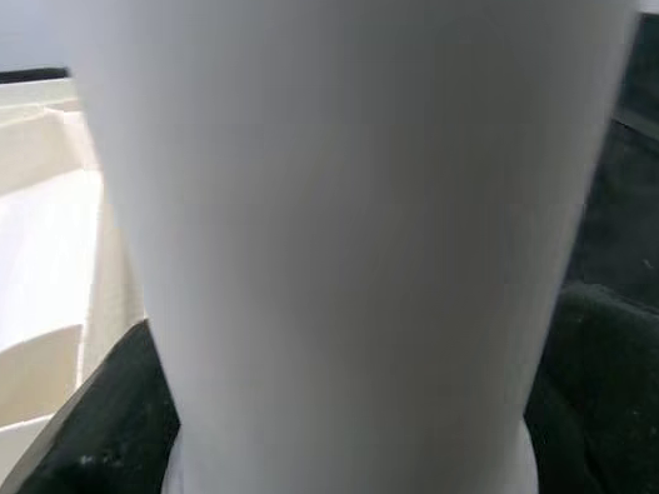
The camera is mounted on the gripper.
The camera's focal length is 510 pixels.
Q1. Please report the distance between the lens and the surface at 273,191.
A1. 4.6 cm

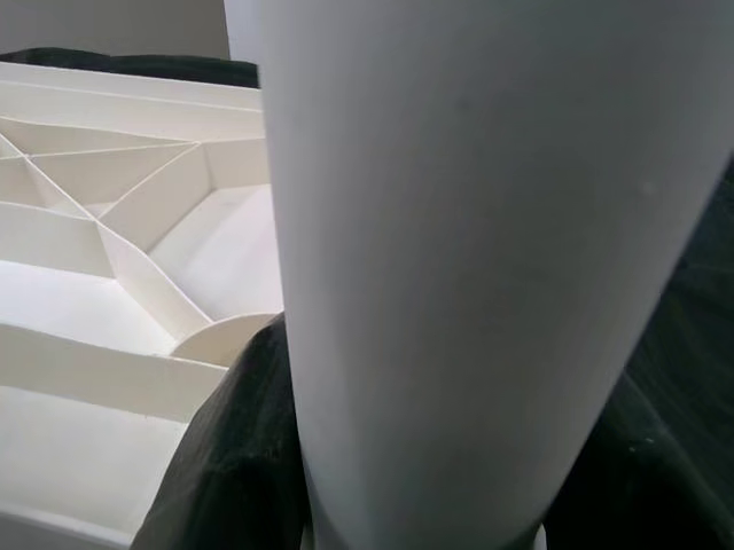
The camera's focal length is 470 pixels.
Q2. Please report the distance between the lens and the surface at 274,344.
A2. 7.0 cm

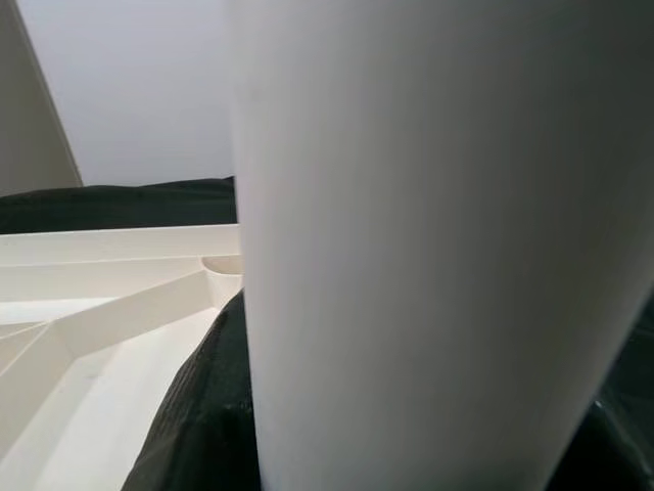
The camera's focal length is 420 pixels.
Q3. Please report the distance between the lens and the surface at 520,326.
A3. 5.0 cm

